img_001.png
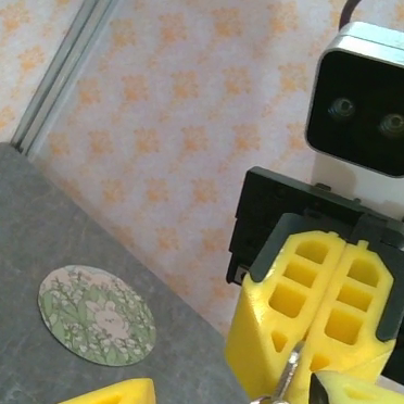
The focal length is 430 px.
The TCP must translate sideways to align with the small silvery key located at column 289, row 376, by 0.014 m right.
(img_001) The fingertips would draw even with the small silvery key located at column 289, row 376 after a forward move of 0.018 m.
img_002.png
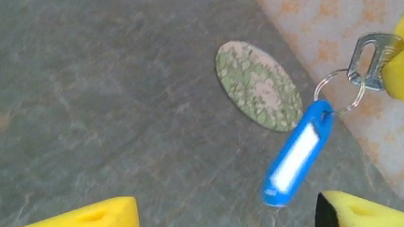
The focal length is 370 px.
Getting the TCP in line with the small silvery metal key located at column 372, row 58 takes 0.063 m right and 0.008 m up.
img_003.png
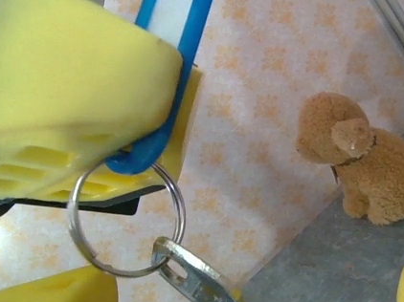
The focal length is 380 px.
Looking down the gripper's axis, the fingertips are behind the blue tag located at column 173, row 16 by 0.007 m.
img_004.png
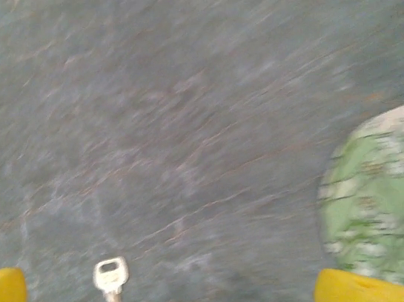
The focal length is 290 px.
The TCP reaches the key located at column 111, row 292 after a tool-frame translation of 0.043 m left, 0.098 m down and 0.085 m forward.
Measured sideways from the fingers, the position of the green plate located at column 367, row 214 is 0.130 m right.
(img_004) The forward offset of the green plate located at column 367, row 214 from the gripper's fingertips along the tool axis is 0.090 m.
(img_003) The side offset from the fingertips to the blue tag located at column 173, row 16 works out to 0.016 m left.
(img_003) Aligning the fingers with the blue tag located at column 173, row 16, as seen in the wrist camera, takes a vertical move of 0.063 m up.
